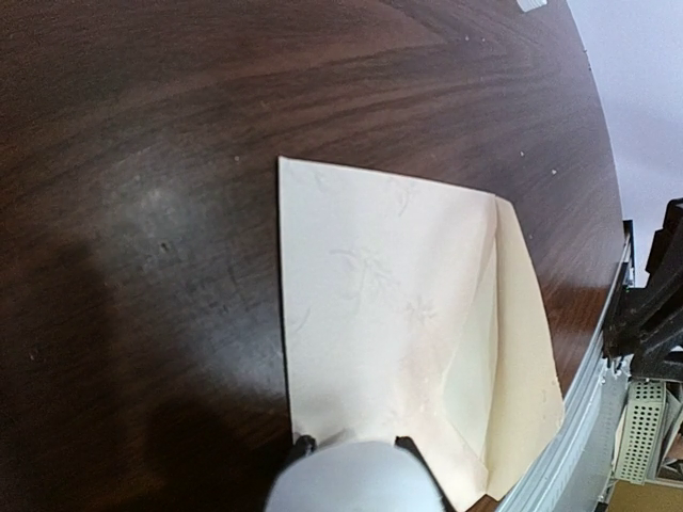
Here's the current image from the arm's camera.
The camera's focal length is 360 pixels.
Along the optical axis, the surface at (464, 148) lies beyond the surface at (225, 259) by 6.7 centimetres.
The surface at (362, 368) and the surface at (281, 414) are 3.0 centimetres apart.
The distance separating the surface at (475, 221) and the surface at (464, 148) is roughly 3.3 centimetres.
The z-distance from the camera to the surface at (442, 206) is 13.7 centimetres.
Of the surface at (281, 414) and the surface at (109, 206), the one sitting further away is the surface at (281, 414).
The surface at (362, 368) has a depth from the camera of 11.0 centimetres.
